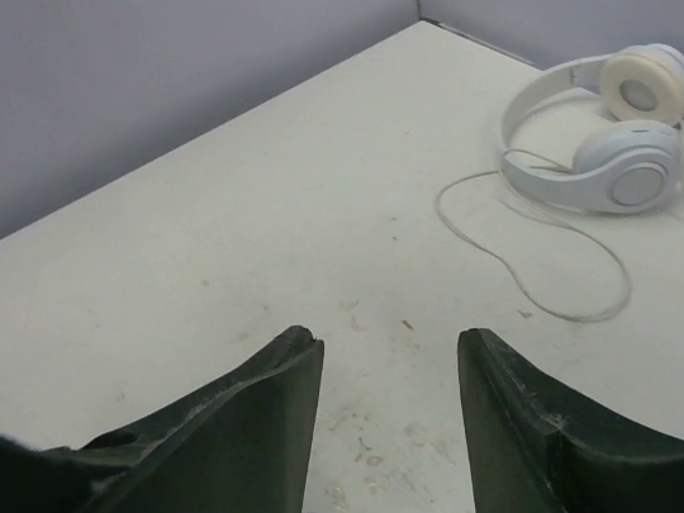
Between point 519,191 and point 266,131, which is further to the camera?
point 266,131

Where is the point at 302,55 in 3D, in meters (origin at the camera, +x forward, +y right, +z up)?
(0.747, -0.051, 0.268)

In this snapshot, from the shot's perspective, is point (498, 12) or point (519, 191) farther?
point (498, 12)

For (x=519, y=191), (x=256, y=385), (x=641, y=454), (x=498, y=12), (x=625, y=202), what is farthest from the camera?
(x=498, y=12)

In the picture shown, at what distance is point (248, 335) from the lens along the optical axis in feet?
1.519

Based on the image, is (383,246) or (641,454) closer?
(641,454)

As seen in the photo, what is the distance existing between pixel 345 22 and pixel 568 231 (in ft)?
1.497

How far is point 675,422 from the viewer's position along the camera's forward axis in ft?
1.097

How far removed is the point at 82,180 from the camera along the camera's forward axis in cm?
67.6

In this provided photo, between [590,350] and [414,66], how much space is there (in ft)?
1.499

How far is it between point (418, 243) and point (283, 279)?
125mm

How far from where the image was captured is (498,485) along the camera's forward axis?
95mm

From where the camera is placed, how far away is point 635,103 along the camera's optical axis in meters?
0.521

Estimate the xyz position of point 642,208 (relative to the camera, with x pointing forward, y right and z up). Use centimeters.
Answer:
(45.1, 26.0, 4.2)

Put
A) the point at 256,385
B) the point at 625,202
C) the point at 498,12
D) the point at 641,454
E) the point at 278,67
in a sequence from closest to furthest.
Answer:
1. the point at 641,454
2. the point at 256,385
3. the point at 625,202
4. the point at 498,12
5. the point at 278,67

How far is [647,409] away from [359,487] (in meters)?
0.199

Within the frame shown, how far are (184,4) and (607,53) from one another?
0.469m

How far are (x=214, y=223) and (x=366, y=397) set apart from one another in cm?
26.3

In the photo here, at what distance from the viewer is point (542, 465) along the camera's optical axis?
68mm

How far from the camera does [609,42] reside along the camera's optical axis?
56.1 cm

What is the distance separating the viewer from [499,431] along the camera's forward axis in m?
0.094

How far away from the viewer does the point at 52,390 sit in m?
0.466

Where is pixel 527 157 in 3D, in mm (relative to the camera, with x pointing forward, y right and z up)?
(540, 188, 100)
